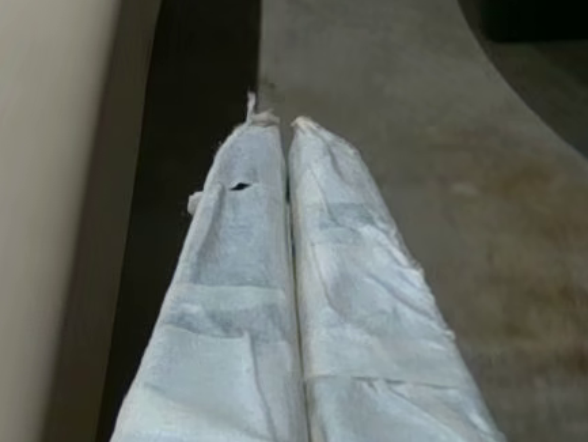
depth at the spot at pixel (82, 18) (cm)	51
closer: the spot at pixel (26, 272) or the spot at pixel (575, 264)	spot at pixel (26, 272)
the spot at pixel (581, 116) observed depth (cm)	113
the spot at pixel (424, 55) distance from lens (cm)	118
